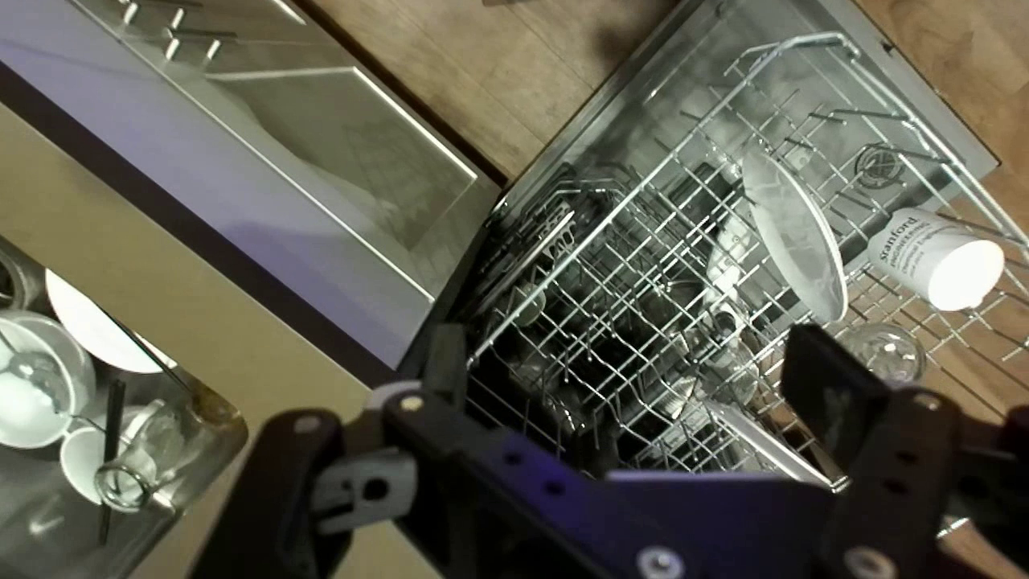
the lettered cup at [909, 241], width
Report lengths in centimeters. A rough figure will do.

8

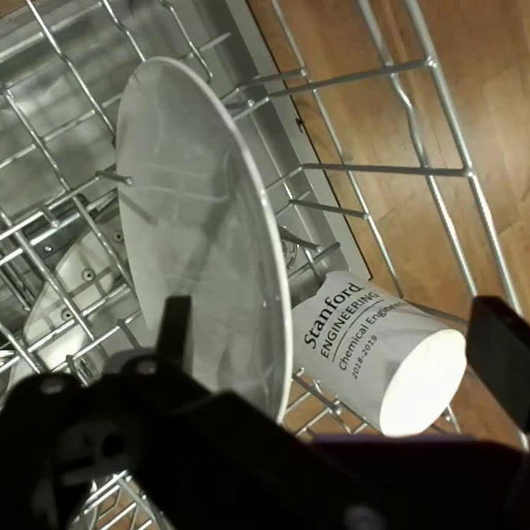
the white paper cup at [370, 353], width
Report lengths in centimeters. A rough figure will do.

8

